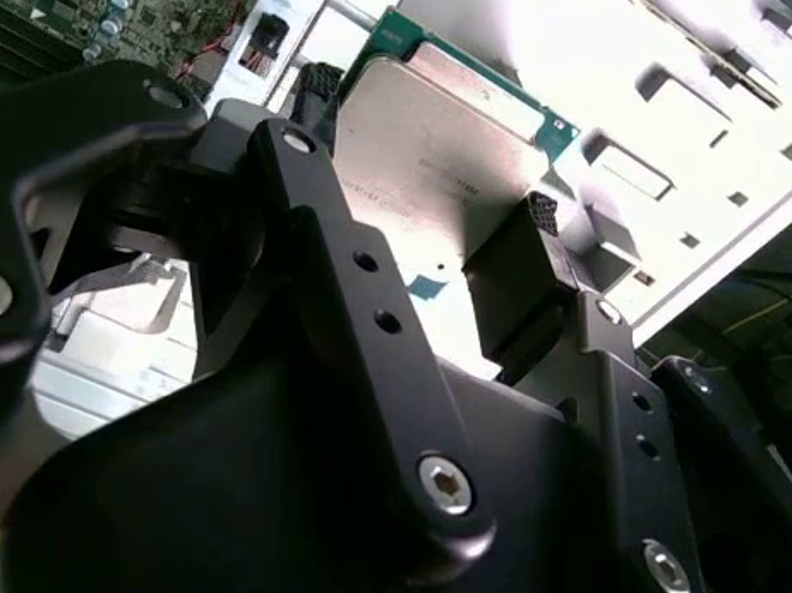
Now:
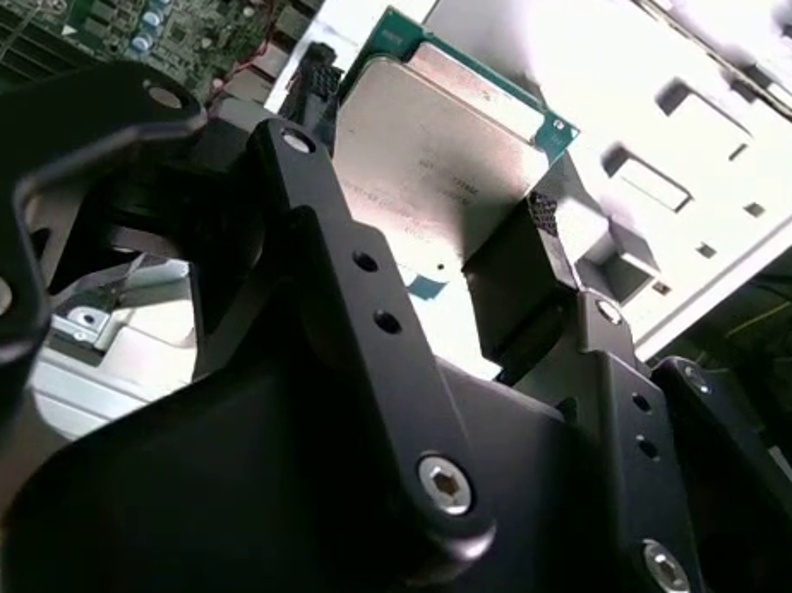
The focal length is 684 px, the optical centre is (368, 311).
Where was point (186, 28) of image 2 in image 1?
[155, 11]
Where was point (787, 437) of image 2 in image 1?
[783, 435]
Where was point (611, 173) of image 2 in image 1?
[590, 161]
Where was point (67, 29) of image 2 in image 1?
[36, 13]
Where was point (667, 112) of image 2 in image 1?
[646, 97]
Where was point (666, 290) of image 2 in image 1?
[649, 281]
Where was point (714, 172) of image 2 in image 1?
[695, 159]
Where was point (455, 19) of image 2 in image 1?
[430, 3]
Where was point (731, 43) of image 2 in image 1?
[710, 27]
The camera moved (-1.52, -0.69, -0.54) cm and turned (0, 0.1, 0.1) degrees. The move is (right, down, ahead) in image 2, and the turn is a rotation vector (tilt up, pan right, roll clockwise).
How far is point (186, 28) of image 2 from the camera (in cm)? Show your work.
In image 1: (155, 11)
Lens distortion: small
Without the rotation = (155, 11) rotated by (0, -0.1, -0.1) degrees = (153, 11)
Disparity in x = 153 - 186 = -33 px
Pixels from centre = 153 - 368 = -215 px
Depth = (focal length * move right - pixels from centre * move ahead) / disparity = (684 * (-1.52) - (-215) * (-0.54)) / (-33) = (-1039.68 - 116.1) / (-33) = -1155.78 / (-33) = 35.0 cm
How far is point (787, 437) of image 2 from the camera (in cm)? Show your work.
In image 1: (783, 435)
Lens distortion: small
Without the rotation = (783, 435) rotated by (0, -0.1, -0.1) degrees = (782, 434)
Disparity in x = 782 - 787 = -5 px, too small to triangulate
Estimated depth: about 147.7 cm
